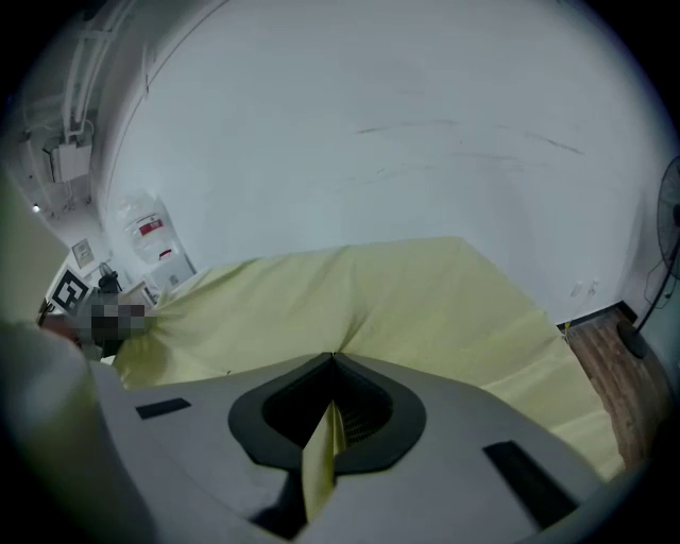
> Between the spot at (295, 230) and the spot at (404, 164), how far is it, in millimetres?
That's roughly 438 millimetres.
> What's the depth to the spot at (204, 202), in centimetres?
62 centimetres from the camera.
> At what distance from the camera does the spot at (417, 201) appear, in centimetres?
Roughly 45 centimetres from the viewpoint.
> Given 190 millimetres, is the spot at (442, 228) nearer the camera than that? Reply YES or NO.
NO
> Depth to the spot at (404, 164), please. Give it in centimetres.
41 centimetres.
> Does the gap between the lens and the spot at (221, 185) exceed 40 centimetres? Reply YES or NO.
YES
